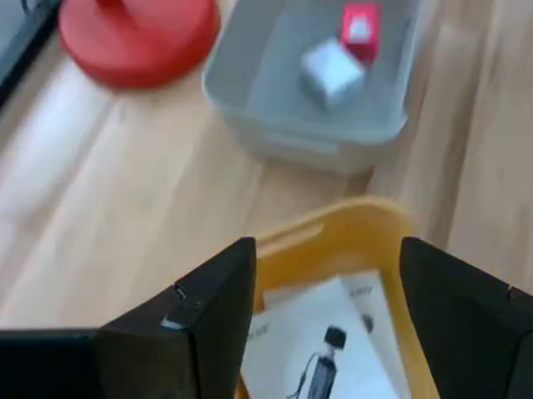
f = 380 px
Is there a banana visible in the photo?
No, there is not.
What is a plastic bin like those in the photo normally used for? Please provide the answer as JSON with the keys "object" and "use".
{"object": "plastic bin", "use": "storing and organising small items"}
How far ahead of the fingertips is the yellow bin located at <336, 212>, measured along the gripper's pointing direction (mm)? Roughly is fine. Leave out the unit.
113
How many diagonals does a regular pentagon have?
A regular pentagon has five diagonals.
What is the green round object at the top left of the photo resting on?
The round object is red; it rests on a wooden surface.
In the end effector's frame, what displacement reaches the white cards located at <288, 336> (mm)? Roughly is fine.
left by 19; down by 131; forward by 119
